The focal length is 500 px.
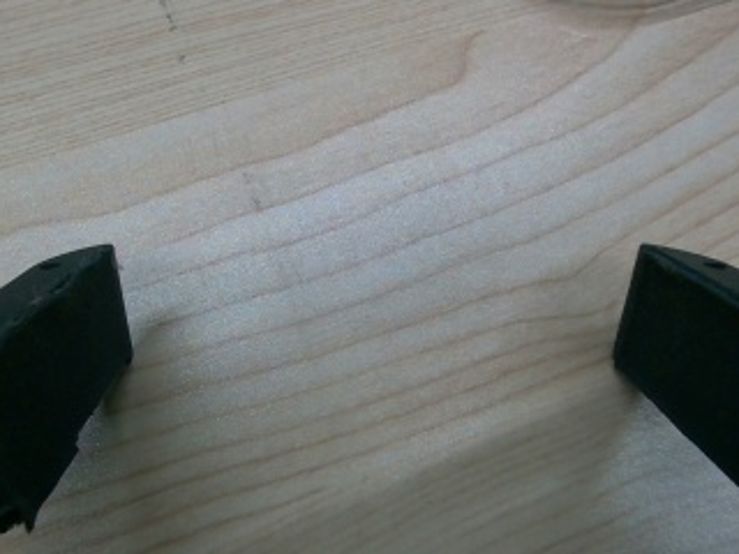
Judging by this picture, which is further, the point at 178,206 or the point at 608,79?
the point at 608,79

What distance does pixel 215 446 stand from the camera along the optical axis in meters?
0.091

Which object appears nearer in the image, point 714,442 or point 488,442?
point 714,442

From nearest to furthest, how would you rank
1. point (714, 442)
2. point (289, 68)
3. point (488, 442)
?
point (714, 442), point (488, 442), point (289, 68)

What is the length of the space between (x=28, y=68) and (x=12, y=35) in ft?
0.040

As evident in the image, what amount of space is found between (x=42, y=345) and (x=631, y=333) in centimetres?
9.0

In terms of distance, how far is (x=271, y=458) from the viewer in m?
0.091

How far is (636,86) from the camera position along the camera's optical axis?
0.128m

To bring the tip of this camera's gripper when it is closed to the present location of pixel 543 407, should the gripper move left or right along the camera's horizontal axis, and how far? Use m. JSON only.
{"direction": "right", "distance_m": 0.031}

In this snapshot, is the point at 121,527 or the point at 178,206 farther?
the point at 178,206

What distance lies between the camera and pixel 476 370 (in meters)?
0.100

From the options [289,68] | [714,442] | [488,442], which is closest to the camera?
[714,442]

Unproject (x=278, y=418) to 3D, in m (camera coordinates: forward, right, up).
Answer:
(0.094, -0.017, -0.027)

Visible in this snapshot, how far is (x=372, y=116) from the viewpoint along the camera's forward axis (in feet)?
0.393

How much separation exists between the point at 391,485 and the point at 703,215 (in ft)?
0.298

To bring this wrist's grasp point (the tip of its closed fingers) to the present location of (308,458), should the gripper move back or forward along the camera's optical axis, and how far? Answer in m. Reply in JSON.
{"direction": "back", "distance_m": 0.020}

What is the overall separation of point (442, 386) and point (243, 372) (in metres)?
0.039

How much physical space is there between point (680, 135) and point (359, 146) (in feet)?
0.252

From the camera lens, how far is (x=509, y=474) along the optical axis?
0.307 ft

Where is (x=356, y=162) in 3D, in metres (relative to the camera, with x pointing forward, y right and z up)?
(0.115, -0.003, 0.026)

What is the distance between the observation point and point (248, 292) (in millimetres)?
102

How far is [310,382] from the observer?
0.097 metres

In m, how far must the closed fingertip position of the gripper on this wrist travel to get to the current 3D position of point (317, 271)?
0.016

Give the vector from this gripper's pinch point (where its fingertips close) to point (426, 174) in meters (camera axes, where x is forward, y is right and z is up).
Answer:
(0.003, 0.010, 0.025)

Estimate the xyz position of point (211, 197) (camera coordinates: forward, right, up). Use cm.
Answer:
(10.9, -3.5, 1.8)

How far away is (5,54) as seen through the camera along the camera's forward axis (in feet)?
0.392
